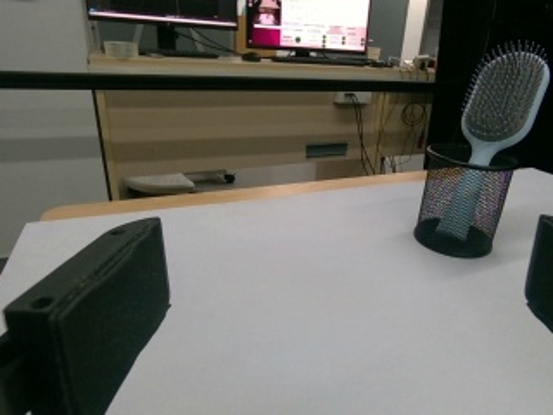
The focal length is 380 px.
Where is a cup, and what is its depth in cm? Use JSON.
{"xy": [465, 191], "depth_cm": 35.8}
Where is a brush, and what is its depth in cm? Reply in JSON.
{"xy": [508, 89], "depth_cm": 38.4}
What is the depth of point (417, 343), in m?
0.262
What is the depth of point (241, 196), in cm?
54.0
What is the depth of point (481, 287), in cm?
33.0
